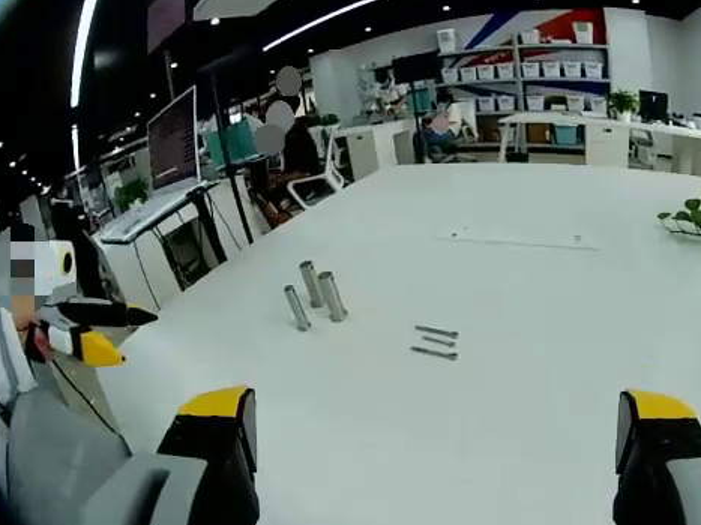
Operator: So how far away from us is the surface at (388, 503) in this picture? Use cm. Roughly is fine.
Robot: about 19 centimeters
Operator: The surface at (380, 518) or the surface at (551, 386): which one is nearer the camera?
Robot: the surface at (380, 518)
Operator: The surface at (422, 32) or the surface at (368, 494): which one is farther away from the camera?
Robot: the surface at (422, 32)
Operator: What's the distance from my viewpoint to the surface at (548, 464)? Use cm. Roughly is fine.
Robot: about 18 centimeters
Operator: distance camera the surface at (476, 17)
Use cm. Roughly is fine.
Robot: about 362 centimeters
Operator: Tell me the distance between the surface at (476, 17) and the surface at (551, 386). Use cm. Roughly is fine.
Robot: about 550 centimeters
Operator: Can you estimate how far the surface at (548, 464) is from the surface at (380, 518)? Use cm. Roughly is fine.
Robot: about 14 centimeters
